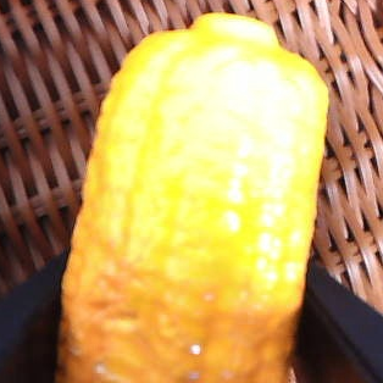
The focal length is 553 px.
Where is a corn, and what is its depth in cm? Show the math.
Location: (194, 240)
Endpoints: (81, 208), (310, 244)
Apparent span = √((310 − 81)² + (244 − 208)²) = 232 px
Physical span ≈ 3.9 cm
Depth = focal length × physical span ÷ apparent span = 553 × 3.9 ÷ 232 = 9.3 cm
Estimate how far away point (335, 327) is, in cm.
8.6
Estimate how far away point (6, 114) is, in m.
0.133
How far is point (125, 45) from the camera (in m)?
0.136
